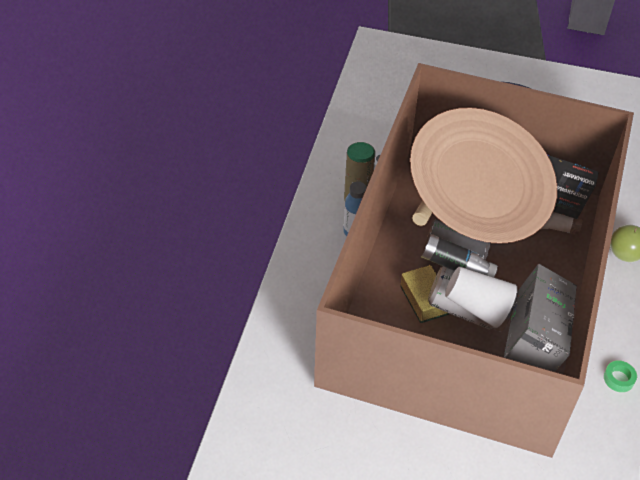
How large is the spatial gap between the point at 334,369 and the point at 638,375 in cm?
52.5

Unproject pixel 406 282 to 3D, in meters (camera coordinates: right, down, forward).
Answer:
(0.152, 0.075, 1.720)

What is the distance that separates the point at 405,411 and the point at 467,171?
43.1 centimetres

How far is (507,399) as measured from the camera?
1.47m

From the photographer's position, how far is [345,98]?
2.08m

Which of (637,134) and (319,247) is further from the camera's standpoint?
(637,134)

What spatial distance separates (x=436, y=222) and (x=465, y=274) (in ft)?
0.74

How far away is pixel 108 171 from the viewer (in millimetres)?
3039

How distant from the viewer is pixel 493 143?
1742mm

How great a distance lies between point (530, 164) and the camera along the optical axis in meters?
1.73

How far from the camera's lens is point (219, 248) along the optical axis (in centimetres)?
285.3

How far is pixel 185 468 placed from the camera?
2.41m

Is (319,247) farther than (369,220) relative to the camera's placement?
Yes

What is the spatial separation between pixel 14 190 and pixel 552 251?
1.80 metres

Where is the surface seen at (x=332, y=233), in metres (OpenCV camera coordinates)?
(0.024, -0.012, 1.840)

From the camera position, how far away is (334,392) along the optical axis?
1.62 m

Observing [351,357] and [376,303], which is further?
[376,303]

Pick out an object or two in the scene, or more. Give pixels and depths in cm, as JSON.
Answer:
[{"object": "can", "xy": [359, 165], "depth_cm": 178.6}]
